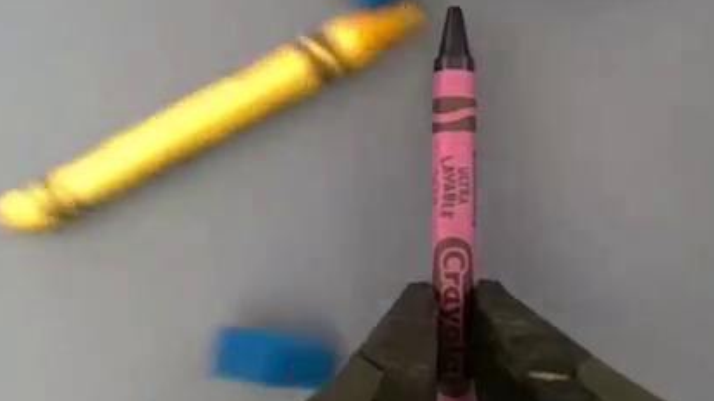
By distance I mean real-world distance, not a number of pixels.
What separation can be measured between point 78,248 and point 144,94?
0.119ft

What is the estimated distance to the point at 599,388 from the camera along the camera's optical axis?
0.209 feet

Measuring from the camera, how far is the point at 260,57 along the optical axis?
0.398 feet

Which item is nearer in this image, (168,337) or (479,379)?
(479,379)

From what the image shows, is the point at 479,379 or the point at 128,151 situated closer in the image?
the point at 479,379

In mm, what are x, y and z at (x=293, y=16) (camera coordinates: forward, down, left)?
(120, -38, 13)

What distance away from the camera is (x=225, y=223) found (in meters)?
0.12

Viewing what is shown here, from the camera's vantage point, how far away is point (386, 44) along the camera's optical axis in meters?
0.12

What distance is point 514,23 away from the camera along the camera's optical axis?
11.4cm

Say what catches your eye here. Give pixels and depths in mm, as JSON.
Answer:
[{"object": "magenta crayon", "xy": [450, 154], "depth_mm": 103}, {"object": "yellow crayon", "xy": [208, 111], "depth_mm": 115}]

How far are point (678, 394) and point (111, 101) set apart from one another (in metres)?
0.13

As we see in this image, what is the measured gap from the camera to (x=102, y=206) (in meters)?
0.13

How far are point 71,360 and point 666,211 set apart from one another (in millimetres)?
130

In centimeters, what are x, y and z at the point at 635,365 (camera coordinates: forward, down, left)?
(11.1, 3.4, -5.7)

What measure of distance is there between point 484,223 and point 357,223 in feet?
0.09

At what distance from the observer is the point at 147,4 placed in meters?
0.12

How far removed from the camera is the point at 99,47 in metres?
0.13

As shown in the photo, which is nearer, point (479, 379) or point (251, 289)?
point (479, 379)
